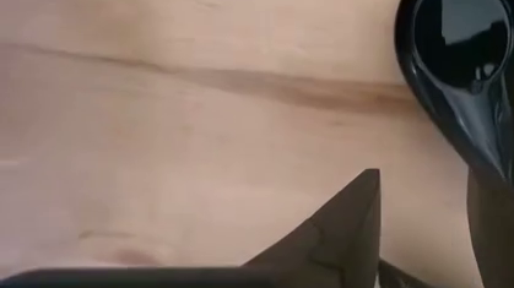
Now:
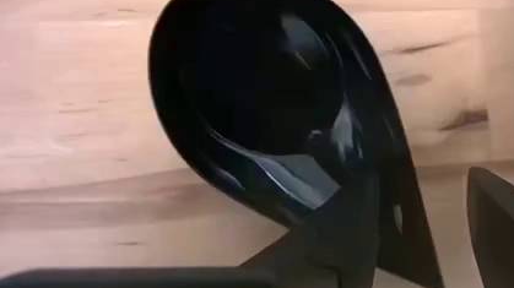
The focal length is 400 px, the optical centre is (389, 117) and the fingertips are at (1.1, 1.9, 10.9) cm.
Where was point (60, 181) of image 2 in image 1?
[296, 73]
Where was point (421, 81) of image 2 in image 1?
out of view
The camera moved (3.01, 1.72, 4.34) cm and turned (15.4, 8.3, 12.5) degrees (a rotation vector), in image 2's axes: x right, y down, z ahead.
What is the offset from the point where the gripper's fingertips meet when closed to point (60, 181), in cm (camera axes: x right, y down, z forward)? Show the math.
Match in image 1: (296, 73)
Lens distortion: small
With the camera's turn undone = (296, 73) rotated by (-15.4, -8.3, -12.5) degrees = (235, 210)
Shift in x = 235 - 60 = 175 px
Pixels from centre = 235 - 389 = -154 px
Depth = (focal length * move right - pixels from centre * move ahead) / shift = (400 * 3.01 - (-154) * 4.34) / 175 = (1204 - (-668.36)) / 175 = 1872.36 / 175 = 10.7 cm
Right of the camera = (x - centre x) * depth / focal length = (60 - 389) * 10.7 / 400 = -8.8 cm
Down from the camera = (y - centre y) * depth / focal length = (181 - 117) * 10.7 / 400 = 1.7 cm
From the fingertips = (right, down, depth) - fingertips = (-8.8, 1.7, 10.7) - (1.1, 1.9, 10.9) = (-9.9, -0.2, -0.2) cm
Between the fingers? no
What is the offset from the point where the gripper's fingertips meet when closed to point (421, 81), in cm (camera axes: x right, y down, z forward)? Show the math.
Match in image 1: out of view, so can't triangulate
Depth: about 11.7 cm
Right of the camera = (x - centre x) * depth / focal length = (421 - 389) * 11.7 / 400 = 0.9 cm
Down from the camera = (y - centre y) * depth / focal length = (81 - 117) * 11.7 / 400 = -1.1 cm
From the fingertips = (right, down, depth) - fingertips = (0.9, -1.1, 11.7) - (1.1, 1.9, 10.9) = (-0.2, -3.0, 0.8) cm
Between the fingers? no
